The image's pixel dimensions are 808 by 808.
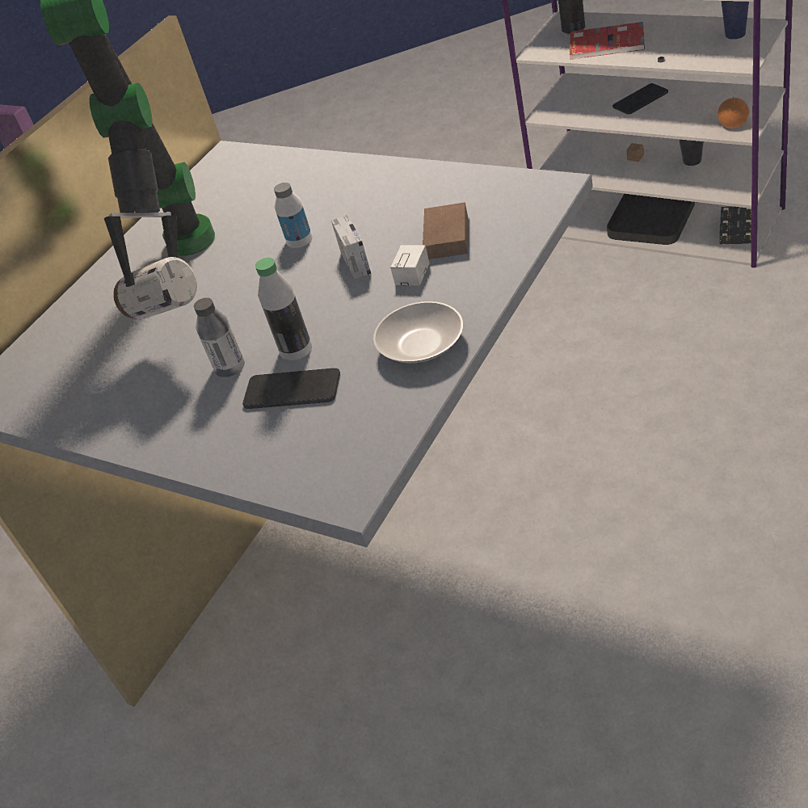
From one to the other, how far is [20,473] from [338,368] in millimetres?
713

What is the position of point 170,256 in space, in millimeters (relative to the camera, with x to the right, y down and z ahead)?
(-377, -238, 1753)

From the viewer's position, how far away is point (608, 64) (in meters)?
2.857

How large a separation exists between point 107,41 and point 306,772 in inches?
56.67

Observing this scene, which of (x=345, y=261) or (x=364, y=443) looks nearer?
(x=364, y=443)

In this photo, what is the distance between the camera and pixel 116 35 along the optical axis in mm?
4159

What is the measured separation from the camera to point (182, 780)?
2.261 meters

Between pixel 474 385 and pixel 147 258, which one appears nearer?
pixel 147 258

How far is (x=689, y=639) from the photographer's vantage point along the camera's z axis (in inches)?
88.67

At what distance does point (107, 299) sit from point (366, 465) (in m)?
0.705

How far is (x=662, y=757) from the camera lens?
6.828 ft

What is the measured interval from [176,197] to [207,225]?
90mm

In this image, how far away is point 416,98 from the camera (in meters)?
4.192

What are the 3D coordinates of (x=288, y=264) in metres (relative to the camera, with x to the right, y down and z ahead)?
(-0.203, -0.246, 1.917)

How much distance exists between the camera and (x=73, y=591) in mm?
2184

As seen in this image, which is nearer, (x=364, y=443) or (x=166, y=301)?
(x=364, y=443)

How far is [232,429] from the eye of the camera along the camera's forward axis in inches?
64.23
